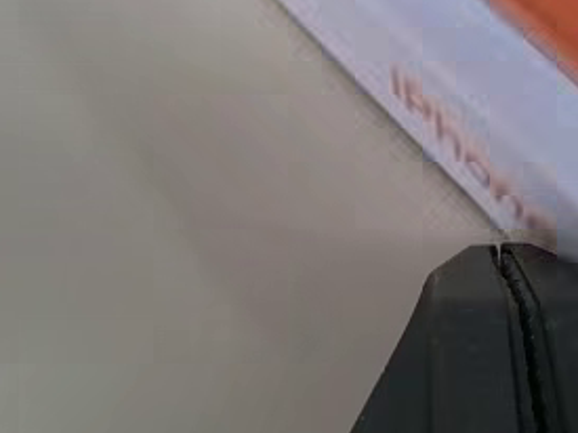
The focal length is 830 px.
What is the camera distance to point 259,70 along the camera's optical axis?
0.116 meters

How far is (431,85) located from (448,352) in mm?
35

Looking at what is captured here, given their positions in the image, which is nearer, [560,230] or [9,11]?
[560,230]

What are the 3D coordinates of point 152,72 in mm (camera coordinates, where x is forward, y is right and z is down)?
(117, -18, -20)

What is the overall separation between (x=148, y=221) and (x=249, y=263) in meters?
0.014

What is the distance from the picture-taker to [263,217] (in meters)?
0.107

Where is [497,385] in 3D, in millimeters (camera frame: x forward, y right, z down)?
(63, 16, 13)

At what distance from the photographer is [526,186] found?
83 millimetres

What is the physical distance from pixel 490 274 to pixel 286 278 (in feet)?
0.106

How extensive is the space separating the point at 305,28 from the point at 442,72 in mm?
35

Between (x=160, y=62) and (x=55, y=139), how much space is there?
1.7 centimetres

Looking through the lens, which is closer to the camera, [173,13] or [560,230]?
[560,230]

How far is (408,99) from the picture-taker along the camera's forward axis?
0.320 feet

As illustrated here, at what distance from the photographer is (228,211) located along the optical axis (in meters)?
0.108

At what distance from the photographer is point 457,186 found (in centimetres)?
10.2

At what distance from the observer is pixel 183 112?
0.114m

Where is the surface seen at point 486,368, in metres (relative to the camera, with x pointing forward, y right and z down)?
(0.065, 0.016, 0.012)

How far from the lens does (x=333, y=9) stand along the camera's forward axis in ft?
0.331

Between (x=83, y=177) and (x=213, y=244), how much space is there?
0.020 m

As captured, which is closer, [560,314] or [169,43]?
[560,314]

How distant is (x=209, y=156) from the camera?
0.364 ft
